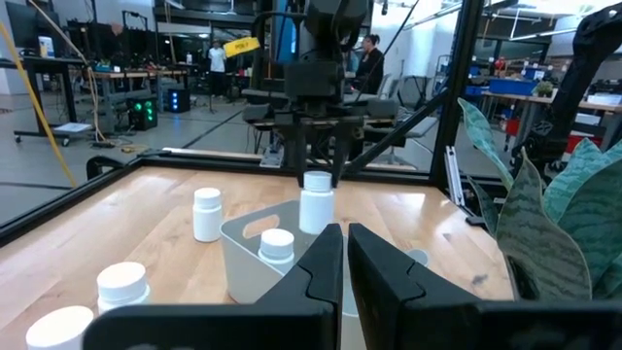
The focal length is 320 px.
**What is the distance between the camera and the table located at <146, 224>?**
500 millimetres

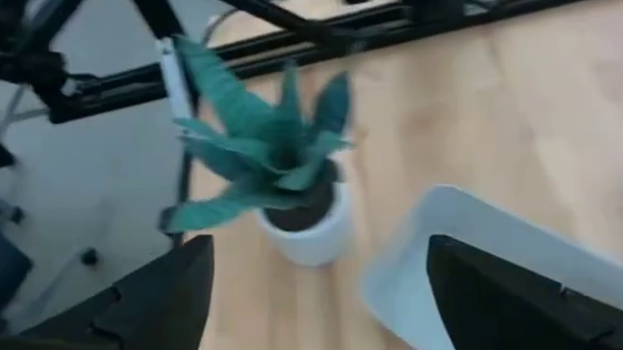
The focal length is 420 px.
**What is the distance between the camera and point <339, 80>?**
331 millimetres

